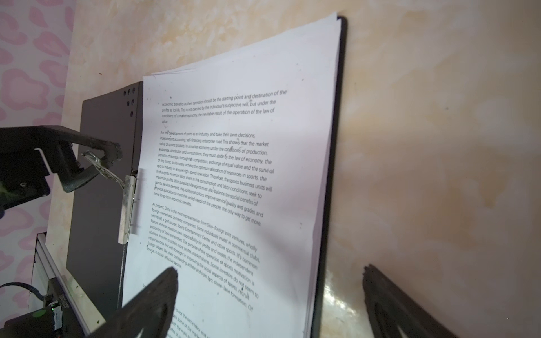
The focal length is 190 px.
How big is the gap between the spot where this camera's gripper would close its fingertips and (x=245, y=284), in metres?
0.05

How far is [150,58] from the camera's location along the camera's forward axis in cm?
23.9

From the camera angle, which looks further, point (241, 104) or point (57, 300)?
point (57, 300)

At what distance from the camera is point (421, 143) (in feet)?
0.29

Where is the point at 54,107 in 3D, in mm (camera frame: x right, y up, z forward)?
(-578, 158, 510)

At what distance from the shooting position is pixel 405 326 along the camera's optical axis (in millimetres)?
65

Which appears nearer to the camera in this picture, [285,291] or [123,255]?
[285,291]

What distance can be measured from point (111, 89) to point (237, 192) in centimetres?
30.8

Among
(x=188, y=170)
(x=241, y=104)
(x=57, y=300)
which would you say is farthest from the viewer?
(x=57, y=300)

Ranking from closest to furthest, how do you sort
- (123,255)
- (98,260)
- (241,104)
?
(241,104)
(123,255)
(98,260)

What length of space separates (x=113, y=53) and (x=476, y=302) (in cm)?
46.7

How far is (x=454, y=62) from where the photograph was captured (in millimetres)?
86

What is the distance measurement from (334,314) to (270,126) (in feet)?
0.37

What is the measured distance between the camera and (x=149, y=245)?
0.678 ft

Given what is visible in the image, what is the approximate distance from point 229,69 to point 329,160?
112 mm

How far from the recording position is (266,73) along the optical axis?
13.9cm

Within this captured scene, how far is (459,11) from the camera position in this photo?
3.38 inches

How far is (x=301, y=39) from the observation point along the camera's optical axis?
0.13 metres

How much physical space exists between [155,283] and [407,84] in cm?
14.5

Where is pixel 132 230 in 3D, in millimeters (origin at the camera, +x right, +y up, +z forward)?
(-165, -69, 229)

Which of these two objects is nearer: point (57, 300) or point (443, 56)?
point (443, 56)

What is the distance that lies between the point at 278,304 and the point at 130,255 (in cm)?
20.2

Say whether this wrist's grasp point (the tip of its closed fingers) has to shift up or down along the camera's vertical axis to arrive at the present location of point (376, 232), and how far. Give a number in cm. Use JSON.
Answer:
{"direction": "up", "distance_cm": 2.0}

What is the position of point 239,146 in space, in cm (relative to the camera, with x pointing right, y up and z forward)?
(-2.3, 1.6, 14.7)

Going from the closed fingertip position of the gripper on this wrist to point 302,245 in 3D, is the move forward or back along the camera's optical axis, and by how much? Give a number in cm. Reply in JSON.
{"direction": "forward", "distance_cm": 2.1}

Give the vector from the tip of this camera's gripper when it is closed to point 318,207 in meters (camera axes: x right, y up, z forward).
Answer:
(0.030, 0.029, 0.018)

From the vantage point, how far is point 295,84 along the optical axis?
0.12 metres
